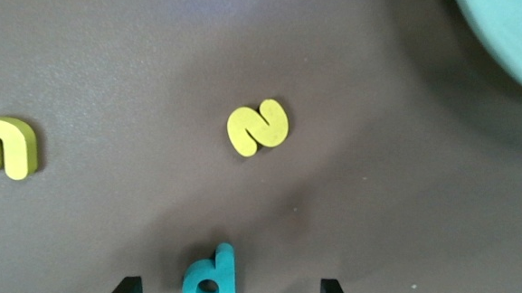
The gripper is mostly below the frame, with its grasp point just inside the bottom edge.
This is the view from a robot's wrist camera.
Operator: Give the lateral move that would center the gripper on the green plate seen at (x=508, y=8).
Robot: That's 109 millimetres to the right.
